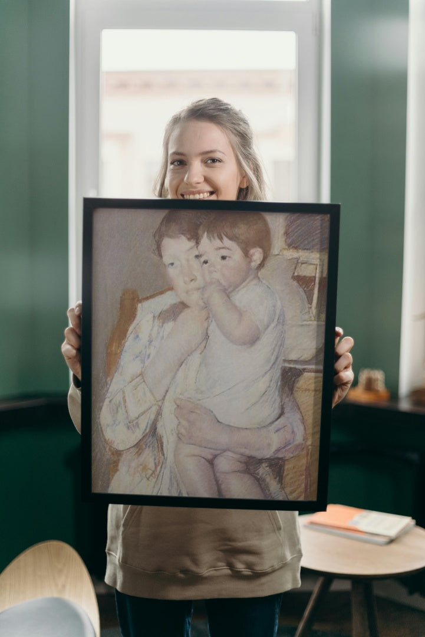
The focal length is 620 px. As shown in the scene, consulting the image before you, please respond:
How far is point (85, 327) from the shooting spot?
97 centimetres

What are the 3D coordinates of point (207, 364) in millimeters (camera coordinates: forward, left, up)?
(979, 8, -73)

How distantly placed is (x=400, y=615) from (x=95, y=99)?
2.46 metres

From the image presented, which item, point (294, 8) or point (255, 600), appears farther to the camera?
point (294, 8)

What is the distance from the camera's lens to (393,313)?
265cm

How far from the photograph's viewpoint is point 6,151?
8.18 ft

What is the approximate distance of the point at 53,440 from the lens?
8.46ft

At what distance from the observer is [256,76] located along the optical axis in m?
2.67

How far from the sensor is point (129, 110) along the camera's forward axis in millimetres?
2689

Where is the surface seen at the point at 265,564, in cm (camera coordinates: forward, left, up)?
(107, -9, -43)

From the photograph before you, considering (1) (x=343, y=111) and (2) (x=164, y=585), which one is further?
(1) (x=343, y=111)

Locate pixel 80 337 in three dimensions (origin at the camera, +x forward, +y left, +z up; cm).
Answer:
(102, 22, -3)

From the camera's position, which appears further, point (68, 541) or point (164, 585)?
point (68, 541)

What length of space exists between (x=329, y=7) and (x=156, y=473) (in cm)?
227

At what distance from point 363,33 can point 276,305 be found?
207 centimetres

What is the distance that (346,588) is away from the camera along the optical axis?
2646 millimetres

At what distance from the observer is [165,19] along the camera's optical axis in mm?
2604

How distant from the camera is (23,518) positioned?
2.54 m

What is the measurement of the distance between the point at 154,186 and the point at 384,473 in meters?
1.78

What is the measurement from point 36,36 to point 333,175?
4.47ft

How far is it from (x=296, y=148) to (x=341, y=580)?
1887 millimetres
